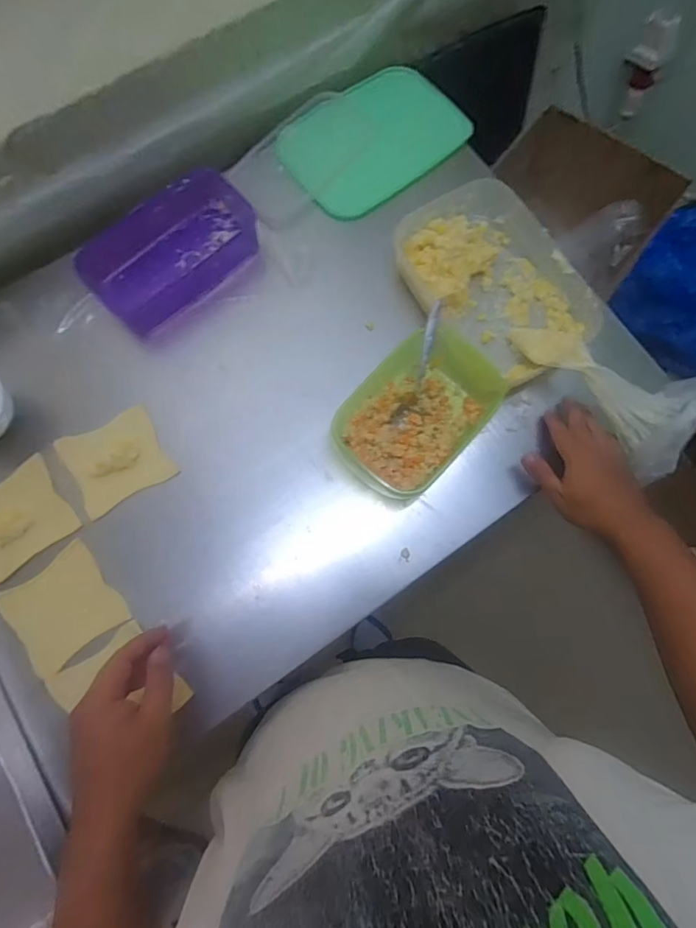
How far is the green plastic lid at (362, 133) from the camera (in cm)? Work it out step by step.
Endpoints: (302, 188), (441, 91)
Real size ≈ 24.2 cm
Size in the image = √((441 − 302)² + (188 − 91)²) = 169 px
Focal length ≈ 450 px
Distance = focal length × real size / size in the image = 450 × 24.2 / 169 = 64.4 cm
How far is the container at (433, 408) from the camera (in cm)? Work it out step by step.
Endpoints: (476, 348), (356, 476)
Real size ≈ 21.0 cm
Size in the image = √((476 − 356)² + (476 − 348)²) = 175 px
Distance = focal length × real size / size in the image = 450 × 21.0 / 175 = 54.0 cm
